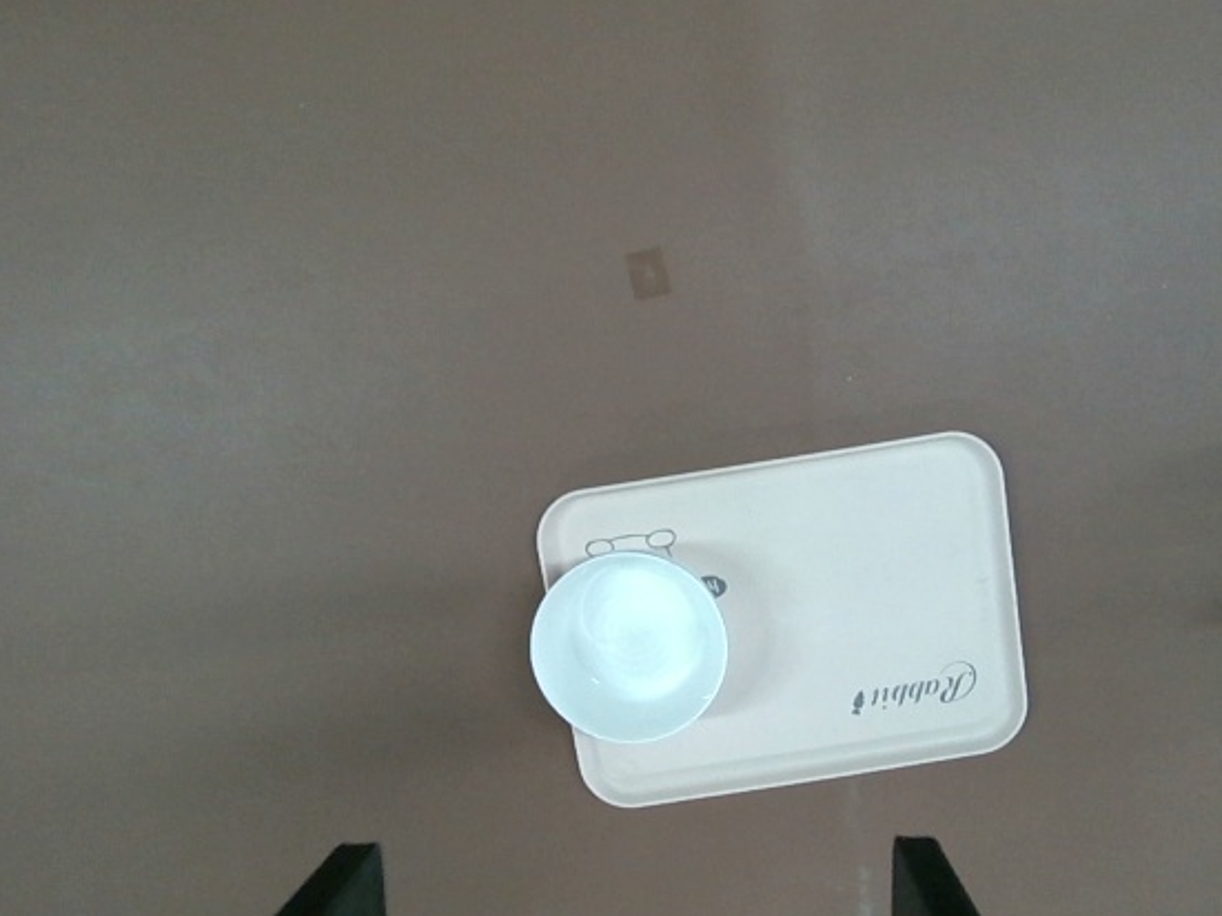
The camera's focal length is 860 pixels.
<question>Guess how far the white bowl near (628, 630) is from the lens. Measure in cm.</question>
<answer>56.0</answer>
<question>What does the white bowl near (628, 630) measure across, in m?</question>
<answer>0.120</answer>
